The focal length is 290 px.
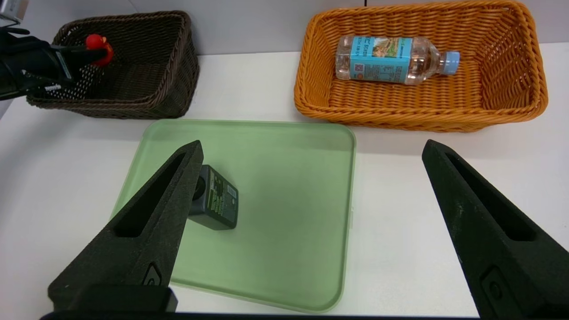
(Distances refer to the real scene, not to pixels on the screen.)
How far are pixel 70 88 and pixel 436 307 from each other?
0.725m

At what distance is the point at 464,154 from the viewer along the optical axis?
40.2 cm

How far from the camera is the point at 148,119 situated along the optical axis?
55.2cm

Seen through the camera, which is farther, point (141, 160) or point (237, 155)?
point (141, 160)

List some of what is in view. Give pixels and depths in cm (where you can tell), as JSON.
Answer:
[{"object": "small red rubber toy", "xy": [98, 44], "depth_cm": 48.9}, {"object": "clear water bottle", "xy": [386, 60]}, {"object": "green tray", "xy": [289, 200], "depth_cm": 42.7}, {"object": "green label", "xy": [218, 205], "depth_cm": 36.9}]

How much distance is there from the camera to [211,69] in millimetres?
583

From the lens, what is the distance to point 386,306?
345mm

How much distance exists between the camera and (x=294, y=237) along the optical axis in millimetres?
403

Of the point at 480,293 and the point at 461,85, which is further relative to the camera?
the point at 461,85

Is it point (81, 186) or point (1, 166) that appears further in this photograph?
point (1, 166)

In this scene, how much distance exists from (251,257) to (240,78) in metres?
0.332

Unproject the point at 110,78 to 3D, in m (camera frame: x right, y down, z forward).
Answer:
(-0.383, -0.183, 0.623)

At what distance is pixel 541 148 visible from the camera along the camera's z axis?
0.383m

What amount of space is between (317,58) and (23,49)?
0.433 meters

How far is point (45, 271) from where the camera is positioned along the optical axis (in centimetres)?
47.2

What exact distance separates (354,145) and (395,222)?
0.412 ft

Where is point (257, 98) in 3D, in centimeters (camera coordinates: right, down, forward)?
(-5.4, -11.5, 52.4)

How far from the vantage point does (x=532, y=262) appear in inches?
2.49
